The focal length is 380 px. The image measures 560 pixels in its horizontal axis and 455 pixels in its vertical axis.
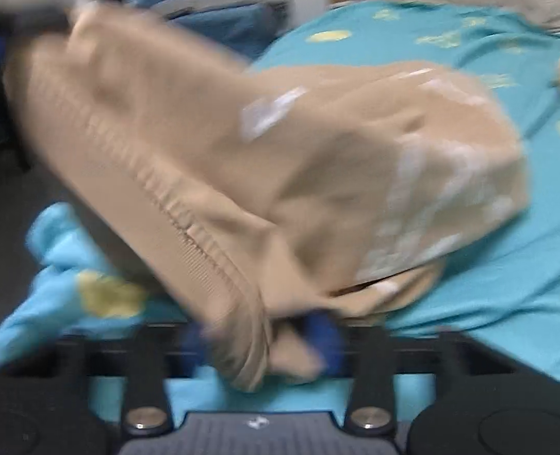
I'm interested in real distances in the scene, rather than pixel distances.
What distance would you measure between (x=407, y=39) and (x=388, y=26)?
89mm

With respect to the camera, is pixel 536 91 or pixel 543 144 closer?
pixel 543 144

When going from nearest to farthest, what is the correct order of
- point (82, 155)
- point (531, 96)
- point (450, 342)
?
point (450, 342), point (82, 155), point (531, 96)

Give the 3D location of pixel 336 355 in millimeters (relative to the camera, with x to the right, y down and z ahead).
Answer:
(13, 29, 84)

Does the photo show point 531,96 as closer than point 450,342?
No

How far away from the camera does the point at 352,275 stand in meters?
0.159

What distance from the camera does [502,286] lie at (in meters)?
0.207

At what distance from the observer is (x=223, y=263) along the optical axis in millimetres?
114

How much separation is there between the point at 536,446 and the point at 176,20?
106.1 centimetres

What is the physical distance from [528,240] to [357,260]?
0.170 meters

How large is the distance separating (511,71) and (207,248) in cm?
57.9

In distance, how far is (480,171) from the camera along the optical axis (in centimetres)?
16.9

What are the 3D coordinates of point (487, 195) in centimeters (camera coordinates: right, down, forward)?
(10.8, -1.6, 17.9)

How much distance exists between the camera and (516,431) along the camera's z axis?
4.8cm

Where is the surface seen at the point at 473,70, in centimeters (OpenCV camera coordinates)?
(28.5, -22.5, 47.7)

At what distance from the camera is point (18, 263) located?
0.883 m

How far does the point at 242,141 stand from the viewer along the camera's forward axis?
0.129 meters

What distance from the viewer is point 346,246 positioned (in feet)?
0.503

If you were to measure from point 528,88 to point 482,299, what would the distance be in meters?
0.407

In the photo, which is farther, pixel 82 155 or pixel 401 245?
pixel 401 245

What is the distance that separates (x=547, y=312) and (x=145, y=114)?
0.241 metres

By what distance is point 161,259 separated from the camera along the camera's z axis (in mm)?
112

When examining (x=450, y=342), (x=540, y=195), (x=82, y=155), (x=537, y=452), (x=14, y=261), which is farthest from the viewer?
(x=14, y=261)
